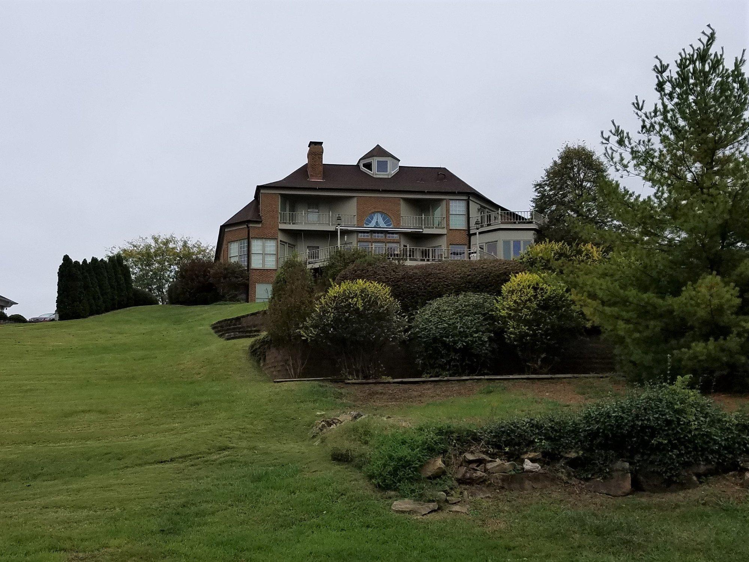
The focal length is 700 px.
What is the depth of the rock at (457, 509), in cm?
928.9
